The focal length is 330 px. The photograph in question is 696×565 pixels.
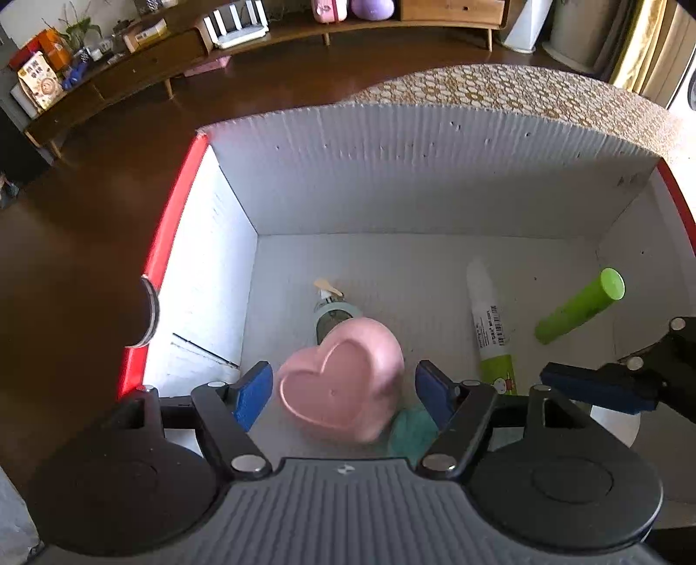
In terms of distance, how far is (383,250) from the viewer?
0.720 feet

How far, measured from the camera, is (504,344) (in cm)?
17.0

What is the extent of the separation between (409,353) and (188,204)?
0.147 m

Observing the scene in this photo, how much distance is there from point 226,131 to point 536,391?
175 mm

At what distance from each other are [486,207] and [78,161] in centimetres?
186.6

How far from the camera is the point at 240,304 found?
204 mm

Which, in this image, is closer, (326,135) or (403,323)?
(326,135)

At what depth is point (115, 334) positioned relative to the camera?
2.641 ft

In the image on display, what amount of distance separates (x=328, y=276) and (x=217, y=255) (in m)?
0.077

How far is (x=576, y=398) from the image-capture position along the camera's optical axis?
0.344ft

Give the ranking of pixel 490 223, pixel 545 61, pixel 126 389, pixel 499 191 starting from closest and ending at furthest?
1. pixel 126 389
2. pixel 499 191
3. pixel 490 223
4. pixel 545 61

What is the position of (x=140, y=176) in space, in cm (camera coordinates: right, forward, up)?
(-79.4, 103.1, 43.8)

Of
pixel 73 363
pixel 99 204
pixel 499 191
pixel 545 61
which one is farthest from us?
pixel 545 61

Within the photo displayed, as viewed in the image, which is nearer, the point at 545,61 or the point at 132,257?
the point at 132,257

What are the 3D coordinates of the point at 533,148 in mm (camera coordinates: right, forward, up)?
(100, 140, 74)

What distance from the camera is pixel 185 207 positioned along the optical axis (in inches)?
5.17

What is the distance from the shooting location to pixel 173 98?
1210 millimetres

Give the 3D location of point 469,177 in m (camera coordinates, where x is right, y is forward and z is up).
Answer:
(0.070, 0.168, 0.063)

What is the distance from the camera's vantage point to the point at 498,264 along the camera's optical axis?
8.14 inches

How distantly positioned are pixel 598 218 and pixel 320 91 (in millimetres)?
1182

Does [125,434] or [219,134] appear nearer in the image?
[125,434]

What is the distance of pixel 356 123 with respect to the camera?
0.144 m

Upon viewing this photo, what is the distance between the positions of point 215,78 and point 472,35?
130.4cm
